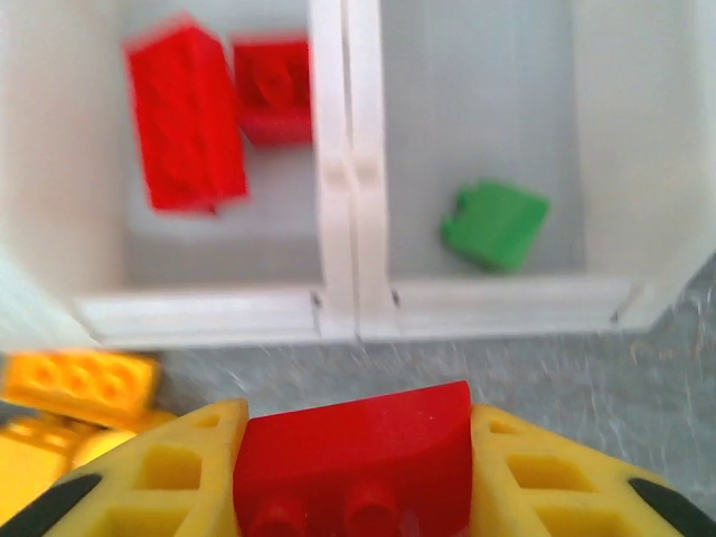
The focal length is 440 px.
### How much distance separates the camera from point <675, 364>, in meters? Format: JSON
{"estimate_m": 0.209}

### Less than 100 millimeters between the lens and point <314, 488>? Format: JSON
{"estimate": true}

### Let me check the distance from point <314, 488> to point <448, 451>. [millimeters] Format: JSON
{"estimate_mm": 22}

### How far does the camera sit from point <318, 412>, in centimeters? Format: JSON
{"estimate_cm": 7.9}

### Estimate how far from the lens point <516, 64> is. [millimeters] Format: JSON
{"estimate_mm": 213}

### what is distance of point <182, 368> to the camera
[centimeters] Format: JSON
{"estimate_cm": 20.9}

